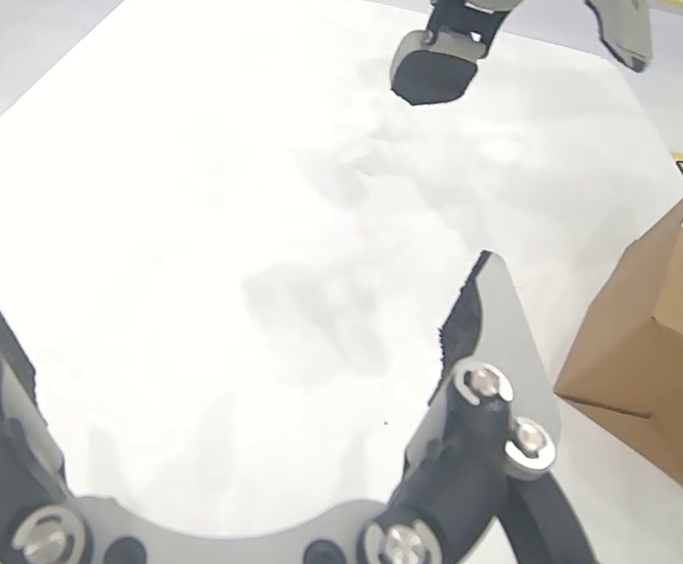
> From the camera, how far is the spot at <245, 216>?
~0.323m
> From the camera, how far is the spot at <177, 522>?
~0.203m
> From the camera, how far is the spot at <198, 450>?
~0.224m
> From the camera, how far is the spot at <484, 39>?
~0.291m
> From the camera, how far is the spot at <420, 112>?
~0.457m
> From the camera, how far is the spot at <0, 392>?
~0.066m
